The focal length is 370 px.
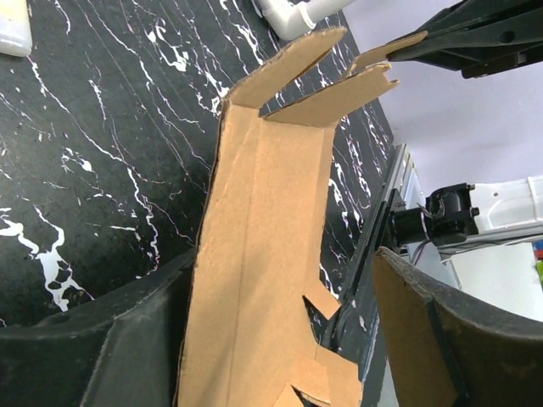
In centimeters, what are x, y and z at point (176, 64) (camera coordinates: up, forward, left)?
(11.9, 31.8, 8.0)

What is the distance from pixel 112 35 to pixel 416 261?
660 millimetres

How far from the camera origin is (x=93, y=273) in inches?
8.81

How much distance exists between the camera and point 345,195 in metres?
0.538

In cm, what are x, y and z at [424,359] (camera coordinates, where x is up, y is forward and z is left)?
(-3.7, 8.4, -3.6)

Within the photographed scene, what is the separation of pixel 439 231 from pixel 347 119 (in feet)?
0.794

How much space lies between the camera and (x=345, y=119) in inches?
23.76

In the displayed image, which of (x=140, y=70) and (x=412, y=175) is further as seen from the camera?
(x=412, y=175)

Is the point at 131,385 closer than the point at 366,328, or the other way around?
the point at 131,385

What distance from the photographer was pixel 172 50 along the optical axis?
0.318 m

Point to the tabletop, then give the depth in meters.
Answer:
(71, 170), 0.227 meters

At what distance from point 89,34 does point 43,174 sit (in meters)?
0.108

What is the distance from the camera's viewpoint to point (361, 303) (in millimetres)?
508

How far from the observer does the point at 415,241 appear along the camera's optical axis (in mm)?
638

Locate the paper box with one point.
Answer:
[258, 254]

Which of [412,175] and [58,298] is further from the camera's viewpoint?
[412,175]

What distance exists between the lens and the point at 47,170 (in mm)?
216

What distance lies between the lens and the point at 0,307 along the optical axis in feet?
0.606
